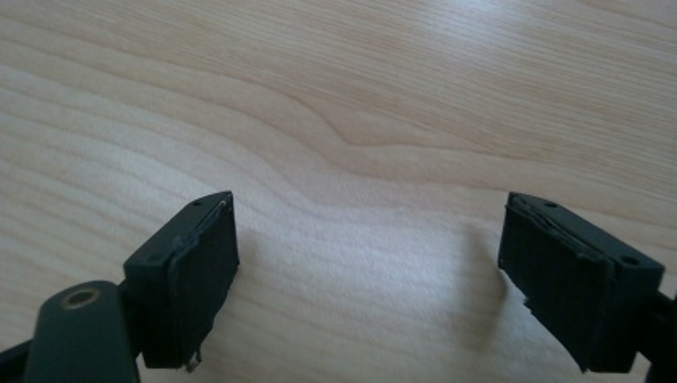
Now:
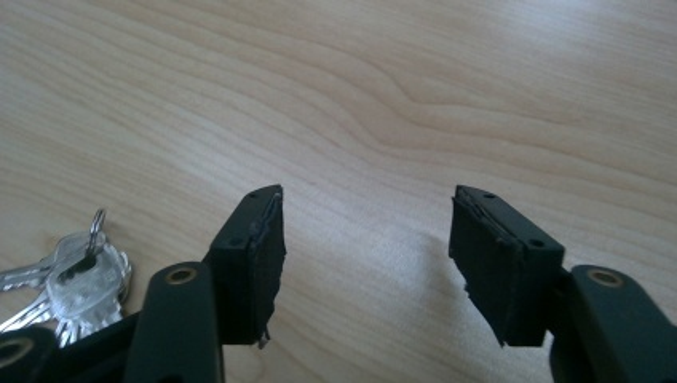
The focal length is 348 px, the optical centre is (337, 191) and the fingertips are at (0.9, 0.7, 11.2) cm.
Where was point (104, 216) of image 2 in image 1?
out of view
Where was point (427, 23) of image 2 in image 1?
[356, 43]
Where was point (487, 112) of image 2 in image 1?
[437, 151]
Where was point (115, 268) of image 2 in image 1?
out of view
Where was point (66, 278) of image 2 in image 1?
out of view
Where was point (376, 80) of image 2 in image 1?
[301, 119]
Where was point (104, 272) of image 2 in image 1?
out of view
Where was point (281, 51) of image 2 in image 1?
[179, 88]
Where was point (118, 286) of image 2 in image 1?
out of view
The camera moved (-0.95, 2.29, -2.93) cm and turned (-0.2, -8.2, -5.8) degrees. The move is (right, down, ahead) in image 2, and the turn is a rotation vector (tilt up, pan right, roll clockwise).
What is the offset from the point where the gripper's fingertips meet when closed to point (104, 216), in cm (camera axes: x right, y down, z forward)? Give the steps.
In image 1: out of view, so can't triangulate
Depth by eye ≈ 13.8 cm
Right of the camera = (x - centre x) × depth / focal length = (104 - 337) × 13.8 / 348 = -9.2 cm
Down from the camera = (y - centre y) × depth / focal length = (216 - 191) × 13.8 / 348 = 1.0 cm
From the fingertips = (right, down, depth) - fingertips = (-9.2, 1.0, 13.8) - (0.9, 0.7, 11.2) = (-10.1, 0.3, 2.6) cm
Between the fingers? no
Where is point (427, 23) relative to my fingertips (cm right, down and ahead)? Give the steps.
In image 1: (356, 43)
Lens distortion: small
With the camera's turn undone = (356, 43) rotated by (0.2, 8.2, 5.8) degrees = (422, 44)
Disparity in y = 44 - 23 = 21 px
Pixels from centre = 44 - 191 = -147 px
Depth = (focal length × move down - pixels from centre × move ahead) / disparity = (348 × 2.29 - (-147) × (-2.93)) / 21 = (796.92 - 430.71) / 21 = 366.21 / 21 = 17.4 cm
Right of the camera = (x - centre x) × depth / focal length = (427 - 337) × 17.4 / 348 = 4.5 cm
Down from the camera = (y - centre y) × depth / focal length = (23 - 191) × 17.4 / 348 = -8.4 cm
From the fingertips = (right, down, depth) - fingertips = (4.5, -8.4, 17.4) - (0.9, 0.7, 11.2) = (3.6, -9.1, 6.2) cm
Between the fingers? no
